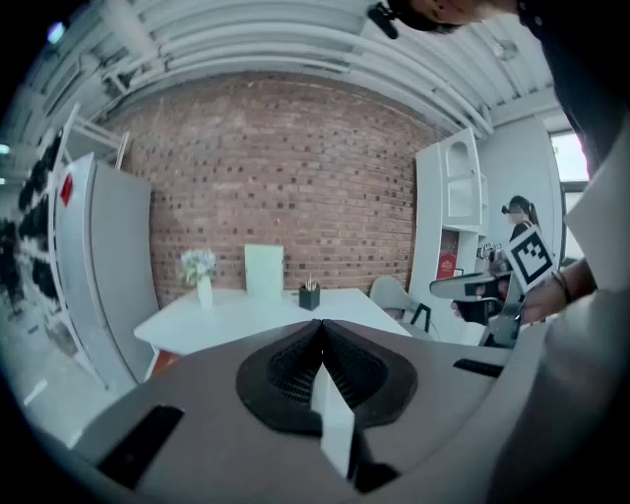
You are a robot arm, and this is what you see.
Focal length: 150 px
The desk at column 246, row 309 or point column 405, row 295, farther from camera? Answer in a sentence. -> Between the desk at column 246, row 309 and point column 405, row 295, the one lying at greater depth is point column 405, row 295.
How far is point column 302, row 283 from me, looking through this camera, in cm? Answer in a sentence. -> Relative to the camera, point column 302, row 283 sits at a depth of 107 cm.
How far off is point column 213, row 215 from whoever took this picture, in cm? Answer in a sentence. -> Point column 213, row 215 has a depth from the camera of 88 cm.
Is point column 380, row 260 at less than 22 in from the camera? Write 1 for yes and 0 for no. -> 0
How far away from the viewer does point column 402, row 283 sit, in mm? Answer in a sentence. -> Seen from the camera, point column 402, row 283 lies at a depth of 1245 mm.
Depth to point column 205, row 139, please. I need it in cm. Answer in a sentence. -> Seen from the camera, point column 205, row 139 lies at a depth of 78 cm.
